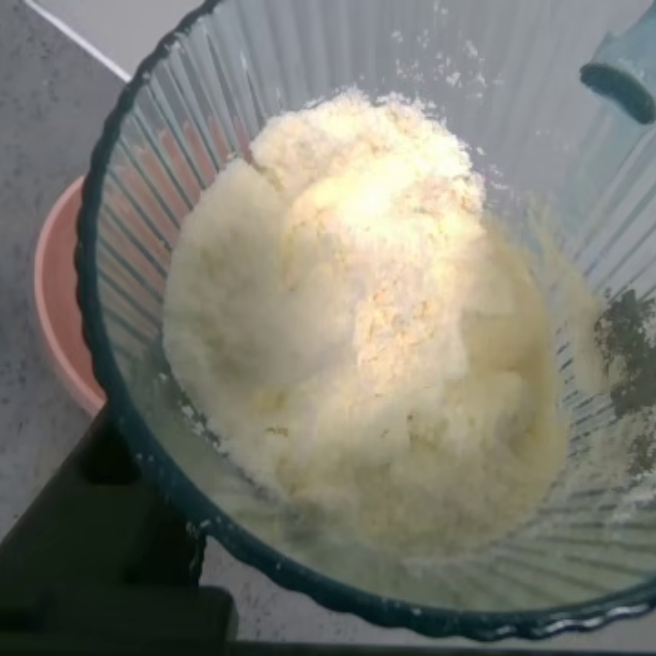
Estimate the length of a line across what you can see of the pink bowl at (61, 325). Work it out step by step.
Actual size ≈ 8.1 cm
Opposite edges: (55, 204), (75, 399)
Size in pixels = √((75 - 55)² + (399 - 204)²) = 196 px
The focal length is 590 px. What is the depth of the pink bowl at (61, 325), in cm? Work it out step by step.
Distance from the camera = focal length · actual size / size in pixels = 590 · 8.1 / 196 = 24.4 cm
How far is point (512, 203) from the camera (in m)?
0.118
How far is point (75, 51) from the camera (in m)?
0.354
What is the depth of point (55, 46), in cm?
34.7
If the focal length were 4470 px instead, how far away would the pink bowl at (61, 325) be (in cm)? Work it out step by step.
Distance from the camera = focal length · actual size / size in pixels = 4470 · 8.1 / 196 = 184.7 cm
